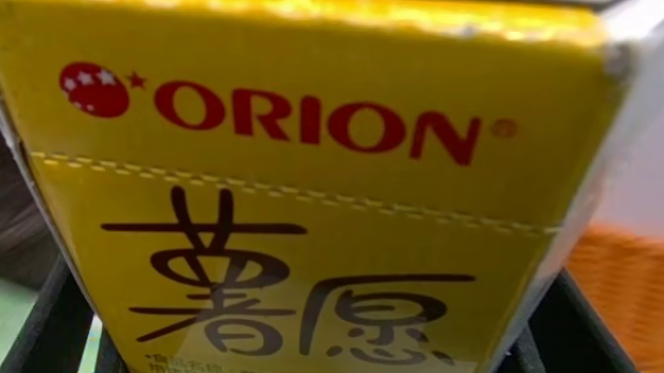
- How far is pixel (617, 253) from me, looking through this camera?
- Its depth is about 45.3 centimetres.
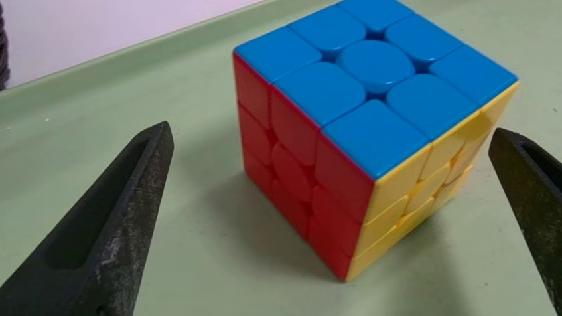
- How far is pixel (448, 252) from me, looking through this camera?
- Its depth is about 13.9 centimetres.
